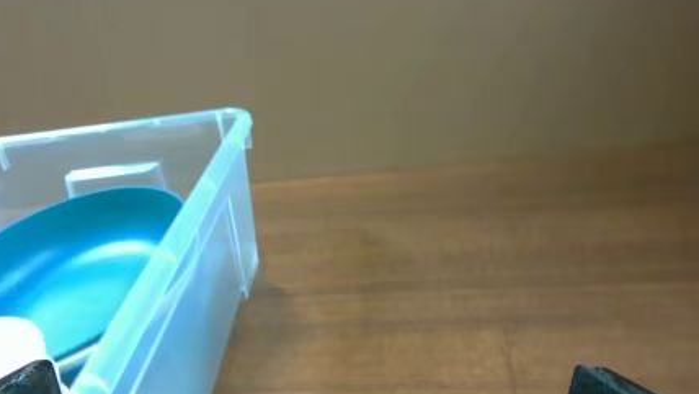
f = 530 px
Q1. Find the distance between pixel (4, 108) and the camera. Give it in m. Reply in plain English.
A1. Measured from the camera, pixel (4, 108) is 0.610 m away.

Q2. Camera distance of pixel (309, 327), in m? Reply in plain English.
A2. In this image, the depth of pixel (309, 327) is roughly 0.391 m.

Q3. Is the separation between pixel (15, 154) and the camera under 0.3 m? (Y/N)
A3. N.

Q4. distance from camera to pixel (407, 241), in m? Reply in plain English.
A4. Relative to the camera, pixel (407, 241) sits at a depth of 0.483 m.

